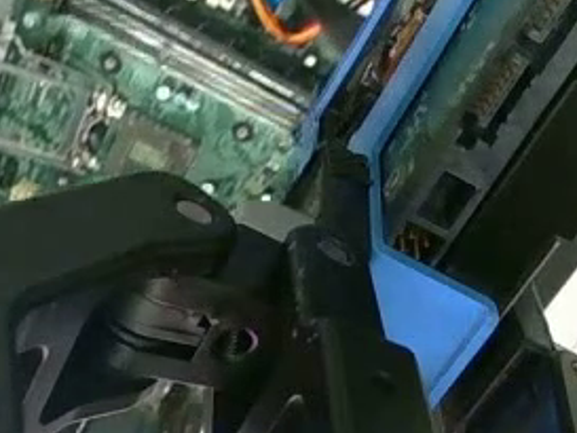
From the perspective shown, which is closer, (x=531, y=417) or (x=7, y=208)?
(x=7, y=208)

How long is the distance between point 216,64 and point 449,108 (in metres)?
0.311

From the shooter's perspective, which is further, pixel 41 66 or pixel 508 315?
pixel 41 66

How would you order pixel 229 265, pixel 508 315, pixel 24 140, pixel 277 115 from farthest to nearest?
pixel 24 140, pixel 277 115, pixel 508 315, pixel 229 265

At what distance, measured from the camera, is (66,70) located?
0.446m

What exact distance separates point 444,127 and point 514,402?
0.143ft

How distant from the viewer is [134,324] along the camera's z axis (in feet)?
0.341

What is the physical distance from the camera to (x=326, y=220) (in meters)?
0.125

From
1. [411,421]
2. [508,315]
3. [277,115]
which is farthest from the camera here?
[277,115]

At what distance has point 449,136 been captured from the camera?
0.424 ft

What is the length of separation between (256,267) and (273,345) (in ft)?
0.037

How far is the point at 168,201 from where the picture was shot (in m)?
0.110

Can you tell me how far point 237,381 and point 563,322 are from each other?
42.7 centimetres

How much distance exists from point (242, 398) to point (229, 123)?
1.148ft

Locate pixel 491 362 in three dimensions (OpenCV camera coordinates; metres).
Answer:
(0.033, 0.023, 0.131)

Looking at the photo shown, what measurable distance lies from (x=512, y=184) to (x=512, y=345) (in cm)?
2.5

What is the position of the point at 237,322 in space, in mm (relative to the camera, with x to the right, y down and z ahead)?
(-6, 14, 108)

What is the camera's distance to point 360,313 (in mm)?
102

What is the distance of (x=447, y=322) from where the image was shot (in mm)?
124

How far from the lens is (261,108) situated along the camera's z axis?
1.437 ft

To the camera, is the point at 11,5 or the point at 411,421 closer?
the point at 411,421

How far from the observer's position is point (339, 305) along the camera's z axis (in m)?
0.102

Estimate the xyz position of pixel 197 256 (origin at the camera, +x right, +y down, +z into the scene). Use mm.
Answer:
(-11, 5, 105)
